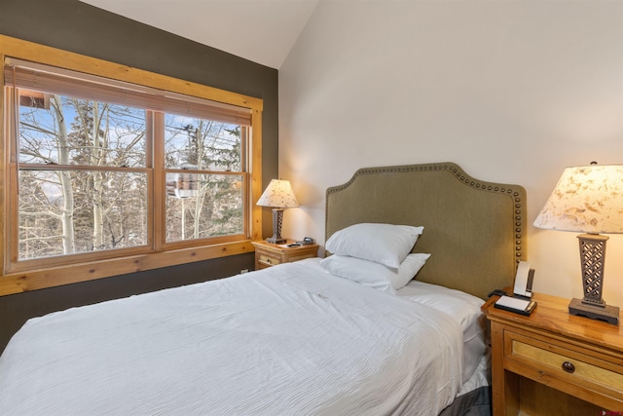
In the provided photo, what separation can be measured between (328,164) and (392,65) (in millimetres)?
985

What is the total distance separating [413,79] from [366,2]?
0.89 meters

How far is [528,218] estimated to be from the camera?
1568mm

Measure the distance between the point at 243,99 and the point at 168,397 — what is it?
2808mm

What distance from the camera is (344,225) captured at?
96.3 inches

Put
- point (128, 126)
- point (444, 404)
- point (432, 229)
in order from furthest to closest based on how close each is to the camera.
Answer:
point (128, 126), point (432, 229), point (444, 404)

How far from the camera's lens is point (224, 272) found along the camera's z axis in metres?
2.98

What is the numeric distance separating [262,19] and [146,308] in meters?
2.73

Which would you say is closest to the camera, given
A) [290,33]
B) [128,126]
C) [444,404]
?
[444,404]

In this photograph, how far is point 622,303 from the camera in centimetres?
133

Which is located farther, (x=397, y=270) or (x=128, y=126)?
(x=128, y=126)

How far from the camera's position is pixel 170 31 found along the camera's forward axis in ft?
8.37

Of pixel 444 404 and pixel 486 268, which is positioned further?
pixel 486 268

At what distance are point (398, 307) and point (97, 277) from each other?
7.47 ft

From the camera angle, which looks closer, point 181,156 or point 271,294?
point 271,294

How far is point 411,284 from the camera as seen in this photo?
1.81 m

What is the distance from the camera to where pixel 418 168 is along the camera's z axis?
6.53 ft

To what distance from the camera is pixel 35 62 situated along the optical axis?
6.50ft

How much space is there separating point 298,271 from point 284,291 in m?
0.41

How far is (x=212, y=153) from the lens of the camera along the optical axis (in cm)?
293

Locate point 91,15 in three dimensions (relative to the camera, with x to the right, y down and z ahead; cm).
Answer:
(-170, -149, 219)

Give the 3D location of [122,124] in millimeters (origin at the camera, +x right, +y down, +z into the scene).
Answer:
(-1608, -711, 2402)

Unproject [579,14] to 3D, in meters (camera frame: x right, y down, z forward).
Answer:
(1.33, -0.96, 1.41)
